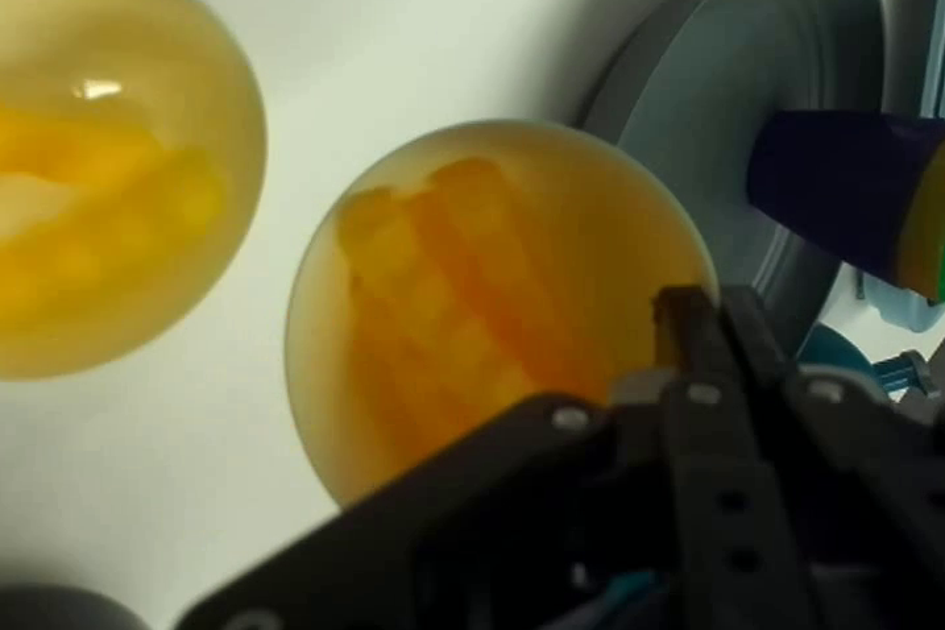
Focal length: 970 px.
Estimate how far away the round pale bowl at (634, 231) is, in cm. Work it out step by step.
Actual size: about 7.5 cm
Opposite edges: (286, 361), (678, 204)
Apparent size = sqrt((678 - 286)^2 + (361 - 204)^2) = 422 px
Distance = focal length * actual size / apparent size = 970 * 7.5 / 422 = 17.2 cm
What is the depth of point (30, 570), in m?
0.250
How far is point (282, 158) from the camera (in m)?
0.266
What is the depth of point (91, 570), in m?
0.264
